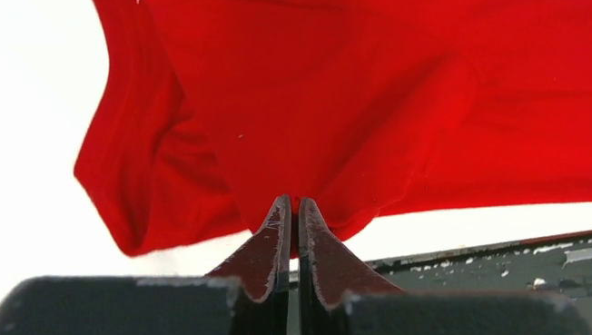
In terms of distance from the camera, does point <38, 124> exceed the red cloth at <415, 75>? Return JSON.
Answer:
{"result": false}
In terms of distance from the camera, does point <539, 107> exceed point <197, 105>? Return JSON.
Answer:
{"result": true}
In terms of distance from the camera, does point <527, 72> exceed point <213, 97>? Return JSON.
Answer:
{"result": true}
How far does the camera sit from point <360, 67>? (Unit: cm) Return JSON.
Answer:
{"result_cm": 26.6}
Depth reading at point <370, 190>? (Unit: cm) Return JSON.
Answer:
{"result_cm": 28.4}
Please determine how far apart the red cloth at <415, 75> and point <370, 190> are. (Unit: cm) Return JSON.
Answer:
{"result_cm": 8.7}
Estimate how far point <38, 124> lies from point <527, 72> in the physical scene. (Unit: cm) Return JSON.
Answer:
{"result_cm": 34.1}
